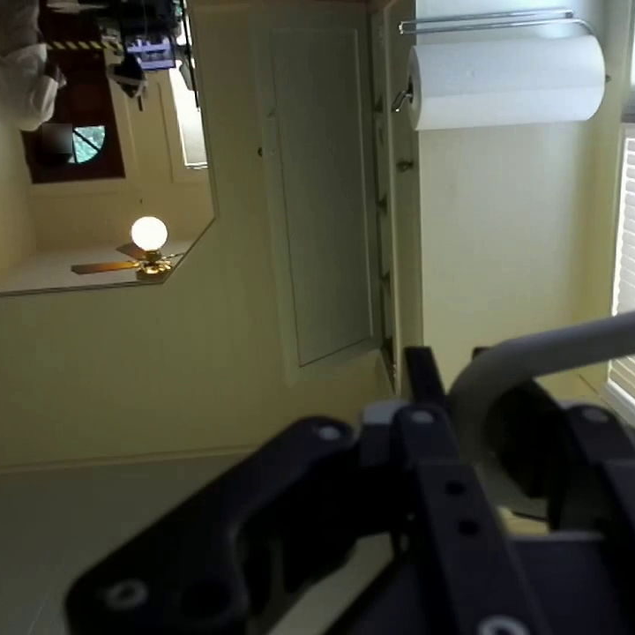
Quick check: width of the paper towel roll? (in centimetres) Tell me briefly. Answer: About 12.9cm, judging by the image.
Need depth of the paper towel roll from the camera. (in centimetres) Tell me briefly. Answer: Approximately 101.6cm.
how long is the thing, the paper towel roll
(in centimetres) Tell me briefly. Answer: 30.4cm, roughly.
